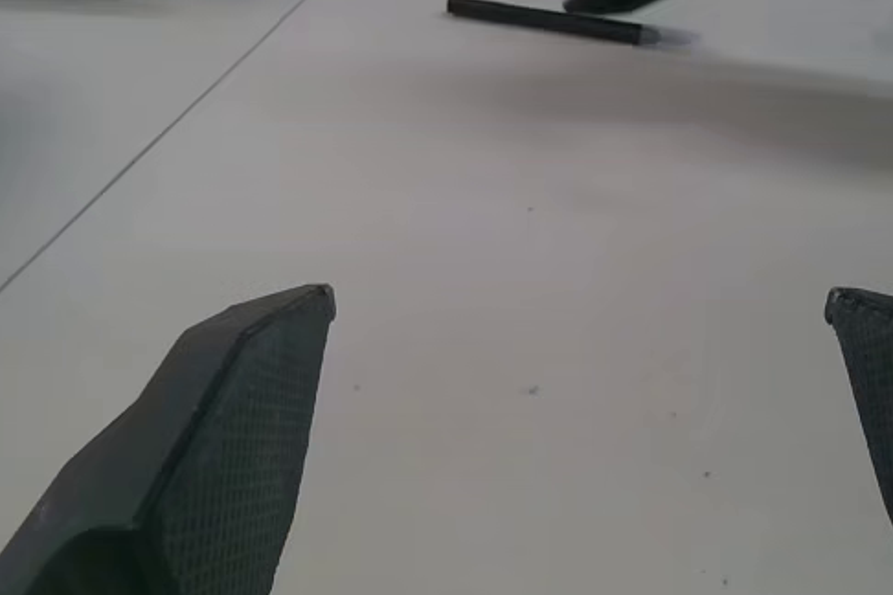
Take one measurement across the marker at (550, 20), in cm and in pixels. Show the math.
Real span ~ 13.6 cm
Opposite edges: (447, 4), (683, 42)
Span in the image = sqrt((683 - 447)**2 + (42 - 4)**2) = 239 px
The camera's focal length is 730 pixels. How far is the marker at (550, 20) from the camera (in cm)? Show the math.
Distance = focal length * real span / span in the image = 730 * 13.6 / 239 = 41.5 cm
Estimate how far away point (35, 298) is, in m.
0.257
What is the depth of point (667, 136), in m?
0.321
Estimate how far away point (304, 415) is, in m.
0.092
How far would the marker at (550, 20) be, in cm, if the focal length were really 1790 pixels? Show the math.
Distance = focal length * real span / span in the image = 1790 * 13.6 / 239 = 101.9 cm
